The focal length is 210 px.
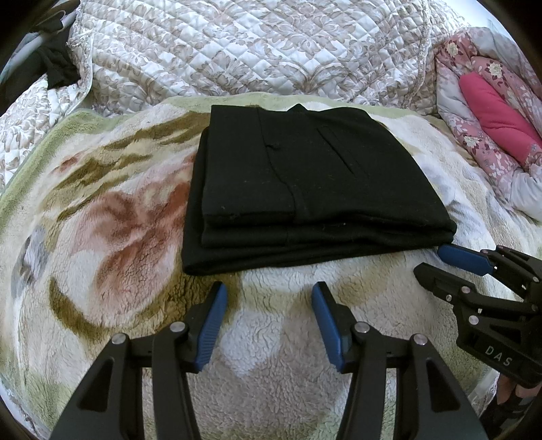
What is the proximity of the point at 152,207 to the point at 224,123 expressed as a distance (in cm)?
10.3

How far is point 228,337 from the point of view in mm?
102

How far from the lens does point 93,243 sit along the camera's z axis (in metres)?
0.135

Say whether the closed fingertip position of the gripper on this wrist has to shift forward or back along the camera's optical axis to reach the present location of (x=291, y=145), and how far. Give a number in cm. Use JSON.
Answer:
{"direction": "forward", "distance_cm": 3.7}

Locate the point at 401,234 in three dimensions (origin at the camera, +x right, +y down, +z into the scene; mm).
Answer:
(91, 1, 121)

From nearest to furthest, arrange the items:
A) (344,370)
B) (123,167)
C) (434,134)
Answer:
1. (344,370)
2. (123,167)
3. (434,134)

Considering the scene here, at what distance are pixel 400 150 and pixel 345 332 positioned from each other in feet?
0.635

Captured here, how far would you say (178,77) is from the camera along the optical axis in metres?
0.287

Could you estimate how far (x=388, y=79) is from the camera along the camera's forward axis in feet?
1.049

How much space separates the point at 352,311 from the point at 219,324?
0.248 ft

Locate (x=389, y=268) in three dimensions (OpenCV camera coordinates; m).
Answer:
(0.086, 0.025, 0.127)

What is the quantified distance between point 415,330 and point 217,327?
0.121 m

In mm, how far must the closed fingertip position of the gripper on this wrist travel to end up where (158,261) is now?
80

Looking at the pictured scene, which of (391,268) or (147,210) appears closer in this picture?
(391,268)

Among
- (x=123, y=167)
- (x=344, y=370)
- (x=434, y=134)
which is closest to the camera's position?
(x=344, y=370)

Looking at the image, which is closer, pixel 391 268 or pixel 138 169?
pixel 391 268

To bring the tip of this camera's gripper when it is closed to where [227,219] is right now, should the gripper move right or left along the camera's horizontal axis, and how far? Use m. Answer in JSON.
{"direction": "left", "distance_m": 0.021}

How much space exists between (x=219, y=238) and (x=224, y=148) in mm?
83

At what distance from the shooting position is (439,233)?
12.6 cm

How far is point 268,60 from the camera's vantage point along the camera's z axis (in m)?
0.292

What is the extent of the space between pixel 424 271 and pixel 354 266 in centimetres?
5.6

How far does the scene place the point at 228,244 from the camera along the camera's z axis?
0.365 feet

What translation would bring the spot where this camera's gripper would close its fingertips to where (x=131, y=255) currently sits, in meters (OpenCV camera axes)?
(-0.109, -0.016, 0.009)

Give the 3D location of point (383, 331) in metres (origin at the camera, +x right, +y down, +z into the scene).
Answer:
(0.070, 0.059, 0.101)

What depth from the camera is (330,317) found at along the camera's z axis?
3.30 inches

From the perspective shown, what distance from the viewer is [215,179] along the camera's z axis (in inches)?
4.92
